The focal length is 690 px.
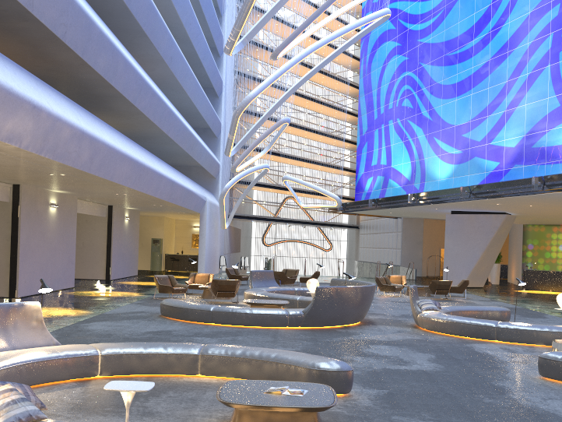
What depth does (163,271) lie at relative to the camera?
1696 inches

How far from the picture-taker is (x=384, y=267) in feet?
181

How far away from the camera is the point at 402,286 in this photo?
91.4 feet

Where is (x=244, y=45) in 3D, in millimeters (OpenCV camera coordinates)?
(-1343, -5964, 25255)

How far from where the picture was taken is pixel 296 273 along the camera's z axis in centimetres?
3310

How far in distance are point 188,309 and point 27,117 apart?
19.4ft

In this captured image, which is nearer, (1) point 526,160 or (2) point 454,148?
(1) point 526,160

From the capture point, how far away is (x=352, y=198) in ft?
210

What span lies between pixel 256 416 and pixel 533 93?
25.5 meters

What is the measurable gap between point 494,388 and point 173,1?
71.4ft

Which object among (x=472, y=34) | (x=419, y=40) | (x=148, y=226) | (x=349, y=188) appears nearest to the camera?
(x=472, y=34)

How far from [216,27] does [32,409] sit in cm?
3661

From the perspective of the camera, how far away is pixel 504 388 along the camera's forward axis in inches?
377

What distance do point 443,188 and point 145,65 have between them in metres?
15.9

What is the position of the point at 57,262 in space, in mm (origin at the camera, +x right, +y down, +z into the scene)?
(-7842, 1819, 23998)

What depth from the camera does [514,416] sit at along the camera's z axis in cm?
789

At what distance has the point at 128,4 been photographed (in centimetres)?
2002

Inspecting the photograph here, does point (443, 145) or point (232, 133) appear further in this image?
point (443, 145)

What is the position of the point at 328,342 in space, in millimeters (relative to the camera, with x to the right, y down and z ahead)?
(929, 2589, 13528)

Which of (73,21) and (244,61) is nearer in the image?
(73,21)

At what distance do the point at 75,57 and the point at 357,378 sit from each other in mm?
12823

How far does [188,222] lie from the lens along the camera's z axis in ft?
158

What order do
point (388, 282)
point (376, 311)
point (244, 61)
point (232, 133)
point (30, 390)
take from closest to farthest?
point (30, 390) < point (376, 311) < point (388, 282) < point (232, 133) < point (244, 61)
